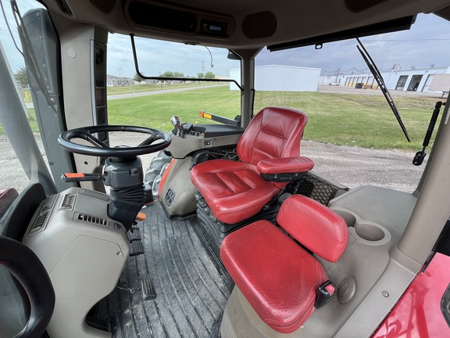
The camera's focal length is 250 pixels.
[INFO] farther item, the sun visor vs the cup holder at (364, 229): the sun visor
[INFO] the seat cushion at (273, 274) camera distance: 0.769m
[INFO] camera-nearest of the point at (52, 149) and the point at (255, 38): the point at (52, 149)
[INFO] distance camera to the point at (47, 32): 1.142m
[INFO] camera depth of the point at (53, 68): 1.195m
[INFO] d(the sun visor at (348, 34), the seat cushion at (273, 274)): 1.141m
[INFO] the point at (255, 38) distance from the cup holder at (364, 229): 1.324m
